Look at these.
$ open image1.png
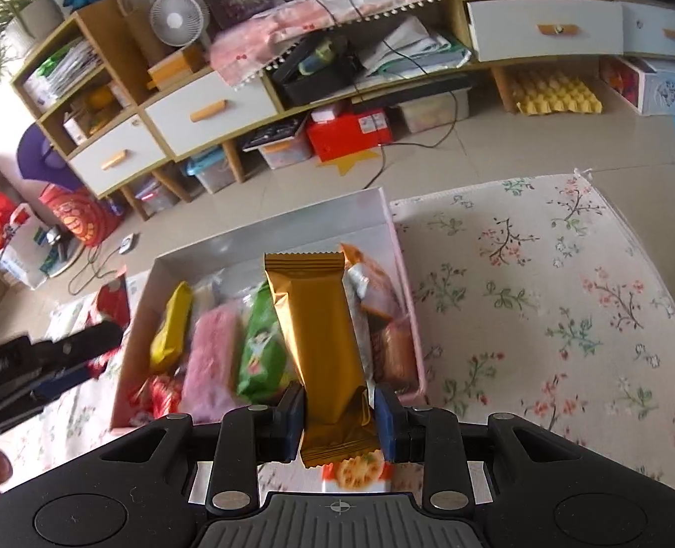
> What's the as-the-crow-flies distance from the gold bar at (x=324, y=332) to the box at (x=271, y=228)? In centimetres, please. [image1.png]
22.9 centimeters.
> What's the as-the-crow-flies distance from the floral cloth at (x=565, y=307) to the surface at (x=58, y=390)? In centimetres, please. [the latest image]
31.9 centimeters.
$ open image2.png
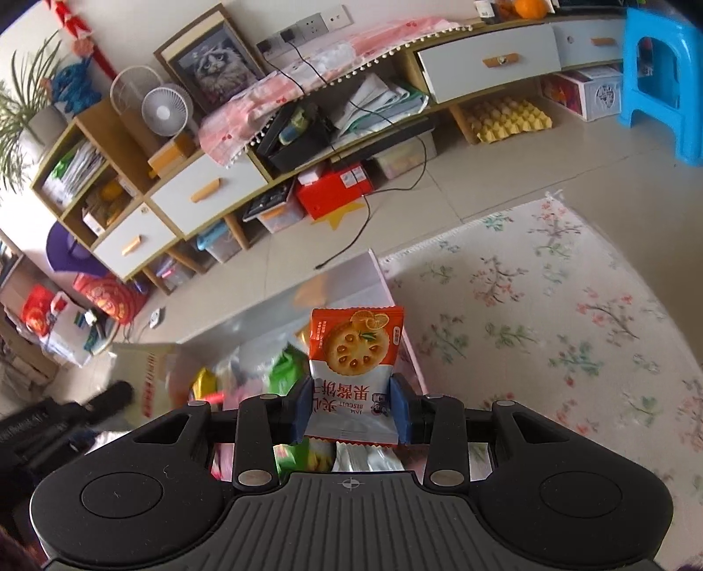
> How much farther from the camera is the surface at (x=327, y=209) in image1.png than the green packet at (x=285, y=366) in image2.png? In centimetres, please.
9.7 centimeters.
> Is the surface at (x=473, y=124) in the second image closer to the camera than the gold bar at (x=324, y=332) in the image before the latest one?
No.
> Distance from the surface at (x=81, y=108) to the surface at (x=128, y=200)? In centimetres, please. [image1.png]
39.4 centimeters.
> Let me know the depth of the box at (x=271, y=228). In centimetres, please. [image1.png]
34.2 centimeters.
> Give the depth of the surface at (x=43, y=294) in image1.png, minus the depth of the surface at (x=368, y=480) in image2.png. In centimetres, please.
127.1 centimeters.
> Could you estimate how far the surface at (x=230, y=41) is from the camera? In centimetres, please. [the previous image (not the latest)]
81.5 centimeters.
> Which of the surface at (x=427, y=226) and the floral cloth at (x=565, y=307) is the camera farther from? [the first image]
The surface at (x=427, y=226).
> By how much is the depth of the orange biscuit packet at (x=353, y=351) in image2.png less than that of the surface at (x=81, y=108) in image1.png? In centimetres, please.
82.0 centimeters.
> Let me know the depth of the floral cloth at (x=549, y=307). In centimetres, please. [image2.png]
22.8 centimeters.
